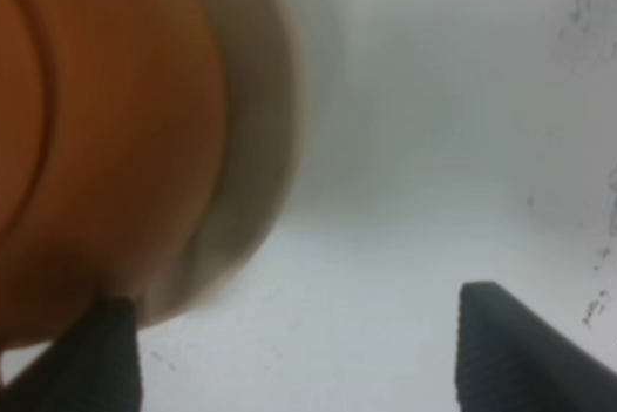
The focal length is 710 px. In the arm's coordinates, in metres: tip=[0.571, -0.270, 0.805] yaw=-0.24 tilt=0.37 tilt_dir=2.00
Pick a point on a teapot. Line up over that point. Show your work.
Teapot: at (29, 126)
Going straight down, the gripper lands at: (317, 247)
Error right in the image ~ -0.033 m
Error up in the image ~ 0.033 m
Image right, in the arm's axes = (cos(yaw), sin(yaw)) = (cos(-0.24), sin(-0.24)) = (0.971, -0.238)
Image up, in the arm's axes = (-sin(yaw), cos(yaw)) = (0.238, 0.971)
Move = error right * image right + error up * image up = -0.033 * (0.971, -0.238) + 0.033 * (0.238, 0.971) = (-0.024, 0.040) m
Target = tip + move = (0.571, -0.270) + (-0.024, 0.040) = (0.547, -0.230) m
Length of the move = sqrt((-0.024)**2 + 0.040**2) = 0.047 m
Lined up to begin with (within 0.02 m)? 0.047 >= 0.02, so no
